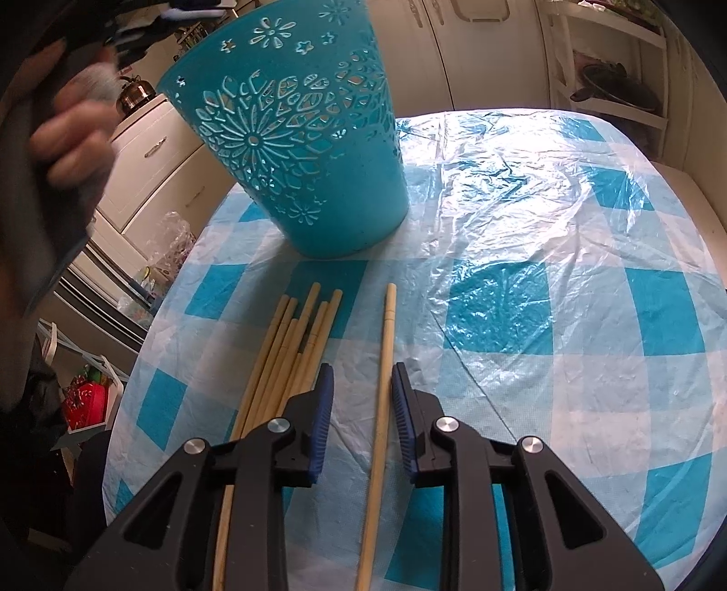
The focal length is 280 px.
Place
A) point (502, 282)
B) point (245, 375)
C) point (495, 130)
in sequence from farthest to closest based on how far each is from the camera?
point (495, 130) → point (245, 375) → point (502, 282)

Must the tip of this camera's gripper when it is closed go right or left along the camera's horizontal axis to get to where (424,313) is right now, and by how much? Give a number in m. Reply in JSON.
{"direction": "right", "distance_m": 0.031}

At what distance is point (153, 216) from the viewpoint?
91.3 cm

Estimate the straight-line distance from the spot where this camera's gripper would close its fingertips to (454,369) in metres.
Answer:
0.042

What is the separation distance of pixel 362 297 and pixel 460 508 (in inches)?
5.12

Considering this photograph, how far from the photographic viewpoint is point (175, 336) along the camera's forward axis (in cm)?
20.6

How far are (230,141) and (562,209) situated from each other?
20.7 centimetres

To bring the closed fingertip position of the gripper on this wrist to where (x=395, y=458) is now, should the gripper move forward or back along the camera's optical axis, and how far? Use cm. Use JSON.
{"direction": "back", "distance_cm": 2.0}

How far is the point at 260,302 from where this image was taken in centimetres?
19.4

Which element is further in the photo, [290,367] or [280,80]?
[290,367]

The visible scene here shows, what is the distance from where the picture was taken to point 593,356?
9.8 cm

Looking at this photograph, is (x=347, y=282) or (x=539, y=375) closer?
(x=539, y=375)

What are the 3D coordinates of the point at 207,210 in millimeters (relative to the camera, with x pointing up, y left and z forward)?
(470, 780, 1184)

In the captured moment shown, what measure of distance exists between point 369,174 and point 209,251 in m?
0.203

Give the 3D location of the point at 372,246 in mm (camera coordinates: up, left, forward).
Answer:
(39, -6, 186)

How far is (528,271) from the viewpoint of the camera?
0.447 feet

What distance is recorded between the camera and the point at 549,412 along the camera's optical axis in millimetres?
95

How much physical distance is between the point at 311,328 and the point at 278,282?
5.7 cm

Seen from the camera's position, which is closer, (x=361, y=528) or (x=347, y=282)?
(x=361, y=528)

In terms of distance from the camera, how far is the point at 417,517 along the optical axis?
9.0 cm

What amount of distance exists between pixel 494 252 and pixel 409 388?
3.96 inches

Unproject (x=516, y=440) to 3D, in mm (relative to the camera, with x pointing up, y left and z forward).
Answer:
(-57, -64, 95)

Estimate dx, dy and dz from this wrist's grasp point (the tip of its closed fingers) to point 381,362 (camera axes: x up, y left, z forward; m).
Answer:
(0.008, -0.008, 0.007)

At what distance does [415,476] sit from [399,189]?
0.536ft

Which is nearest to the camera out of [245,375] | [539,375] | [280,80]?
[280,80]

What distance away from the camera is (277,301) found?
18.7 cm

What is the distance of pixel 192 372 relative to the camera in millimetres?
177
